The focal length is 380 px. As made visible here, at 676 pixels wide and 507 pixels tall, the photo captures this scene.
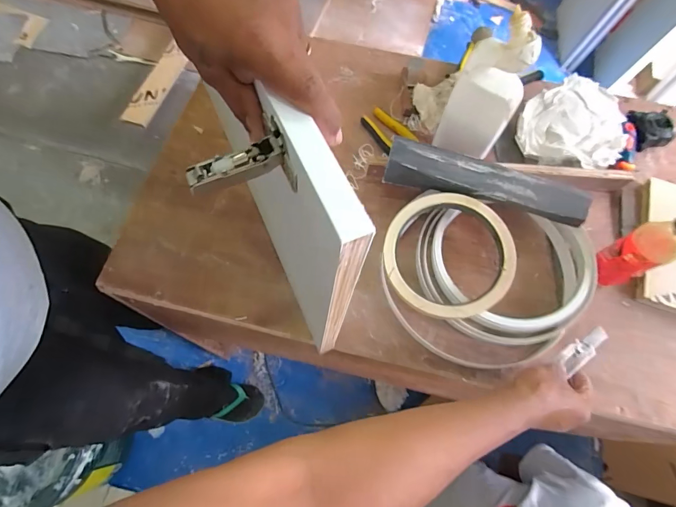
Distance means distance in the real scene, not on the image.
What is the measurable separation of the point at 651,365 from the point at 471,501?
1.346 ft

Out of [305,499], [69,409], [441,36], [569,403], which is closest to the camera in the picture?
[305,499]

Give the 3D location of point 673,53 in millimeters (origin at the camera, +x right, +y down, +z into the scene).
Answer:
(1295, -771, 1450)

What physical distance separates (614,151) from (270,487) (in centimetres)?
71.7

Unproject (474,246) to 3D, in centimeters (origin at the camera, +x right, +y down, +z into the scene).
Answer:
(22.2, -1.2, 60.9)

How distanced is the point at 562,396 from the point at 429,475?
0.661 ft

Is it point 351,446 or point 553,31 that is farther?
point 553,31

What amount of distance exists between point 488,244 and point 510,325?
5.57 inches

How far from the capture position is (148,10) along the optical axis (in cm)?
185.9

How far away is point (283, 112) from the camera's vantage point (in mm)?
246

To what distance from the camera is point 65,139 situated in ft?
5.22

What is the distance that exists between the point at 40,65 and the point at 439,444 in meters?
2.35

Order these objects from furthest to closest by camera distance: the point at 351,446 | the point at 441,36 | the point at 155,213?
1. the point at 441,36
2. the point at 155,213
3. the point at 351,446

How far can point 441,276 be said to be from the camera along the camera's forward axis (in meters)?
0.57

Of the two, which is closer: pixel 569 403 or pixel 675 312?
pixel 569 403

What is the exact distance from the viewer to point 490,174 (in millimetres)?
557

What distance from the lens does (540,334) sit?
519mm

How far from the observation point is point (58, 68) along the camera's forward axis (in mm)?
1781

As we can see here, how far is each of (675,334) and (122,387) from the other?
854 mm

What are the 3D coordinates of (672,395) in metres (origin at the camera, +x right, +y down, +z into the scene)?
(0.469, 0.199, 0.526)

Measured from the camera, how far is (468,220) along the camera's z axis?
0.62 meters

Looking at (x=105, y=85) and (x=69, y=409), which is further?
(x=105, y=85)

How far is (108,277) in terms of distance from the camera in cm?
56.5
